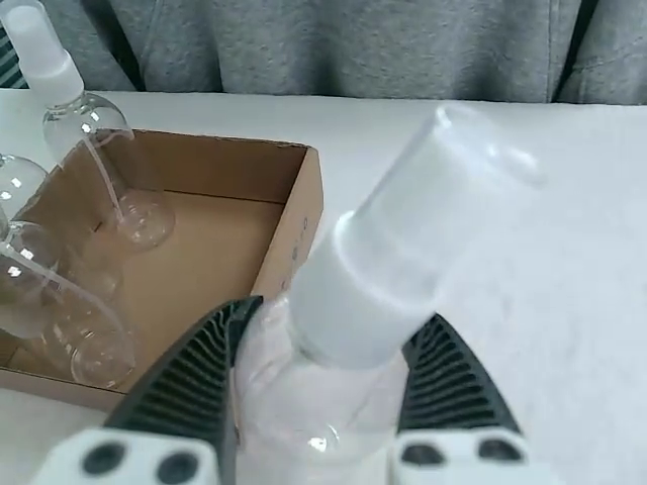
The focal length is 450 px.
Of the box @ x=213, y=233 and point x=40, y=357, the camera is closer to point x=40, y=357.
